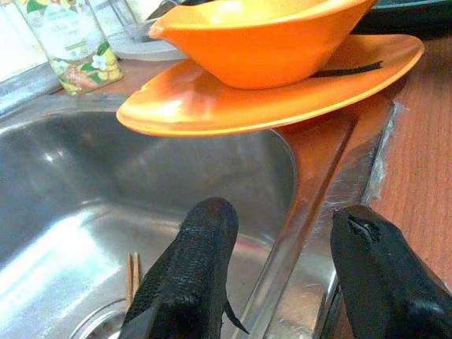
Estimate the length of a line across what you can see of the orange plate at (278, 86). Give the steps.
Physical span ~ 20.2 cm
Edge pixels: (118, 110), (412, 67)
Apparent span = sqrt((412 - 118)**2 + (110 - 67)**2) = 297 px
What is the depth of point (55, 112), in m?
0.36
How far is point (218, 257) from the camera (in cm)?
7.2
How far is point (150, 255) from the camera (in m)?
0.38
